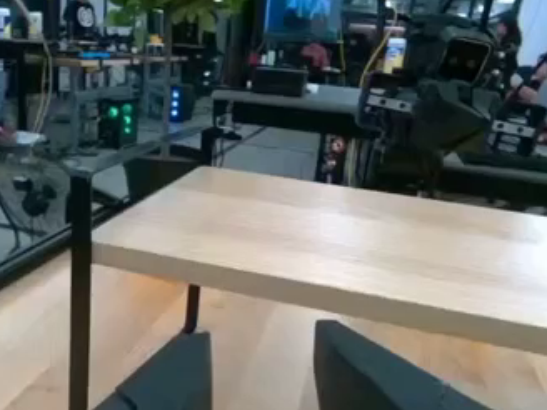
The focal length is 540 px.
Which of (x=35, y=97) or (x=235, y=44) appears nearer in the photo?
(x=235, y=44)

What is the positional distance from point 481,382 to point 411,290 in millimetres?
255

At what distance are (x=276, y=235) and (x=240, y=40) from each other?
977 millimetres

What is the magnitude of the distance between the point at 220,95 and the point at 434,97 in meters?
0.746

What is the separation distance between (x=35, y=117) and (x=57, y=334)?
327.5 centimetres

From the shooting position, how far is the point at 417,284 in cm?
24.7

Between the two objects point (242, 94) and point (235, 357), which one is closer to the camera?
point (235, 357)

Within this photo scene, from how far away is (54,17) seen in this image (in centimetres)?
331.5

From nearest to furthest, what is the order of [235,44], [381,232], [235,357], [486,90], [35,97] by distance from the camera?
[381,232] → [235,357] → [486,90] → [235,44] → [35,97]

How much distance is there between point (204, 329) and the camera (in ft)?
1.520

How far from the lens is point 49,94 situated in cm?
327.6

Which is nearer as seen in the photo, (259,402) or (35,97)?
(259,402)

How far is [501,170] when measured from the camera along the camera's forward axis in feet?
3.530

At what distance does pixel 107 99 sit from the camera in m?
3.410

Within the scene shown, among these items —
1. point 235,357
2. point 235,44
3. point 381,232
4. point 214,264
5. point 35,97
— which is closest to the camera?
point 214,264

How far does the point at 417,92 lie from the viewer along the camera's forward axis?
1.863 feet

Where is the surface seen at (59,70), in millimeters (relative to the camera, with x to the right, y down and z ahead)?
(-1336, -838, 3285)

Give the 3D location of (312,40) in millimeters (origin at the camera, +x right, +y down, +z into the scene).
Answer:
(88, -391, 1341)

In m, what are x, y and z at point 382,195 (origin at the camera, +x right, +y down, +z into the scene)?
(0.076, -0.006, 0.396)

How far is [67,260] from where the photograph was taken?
563 mm

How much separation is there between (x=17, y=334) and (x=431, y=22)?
515 millimetres

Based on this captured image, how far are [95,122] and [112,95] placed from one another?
20.2 centimetres

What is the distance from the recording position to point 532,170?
1.083m
